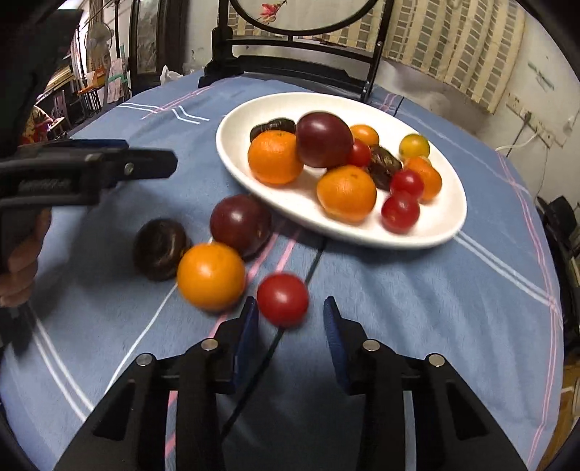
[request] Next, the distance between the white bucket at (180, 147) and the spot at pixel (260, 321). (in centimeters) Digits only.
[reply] not in frame
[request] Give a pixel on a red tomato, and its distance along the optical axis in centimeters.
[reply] (283, 298), 10.7 cm
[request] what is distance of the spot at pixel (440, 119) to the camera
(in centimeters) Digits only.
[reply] 40.1
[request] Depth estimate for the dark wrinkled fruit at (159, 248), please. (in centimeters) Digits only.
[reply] 11.8
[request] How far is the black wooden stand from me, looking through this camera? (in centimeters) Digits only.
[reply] 33.9
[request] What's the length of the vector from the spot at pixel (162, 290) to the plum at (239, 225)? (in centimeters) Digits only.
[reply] 6.6
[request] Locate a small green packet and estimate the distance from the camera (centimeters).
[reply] not found
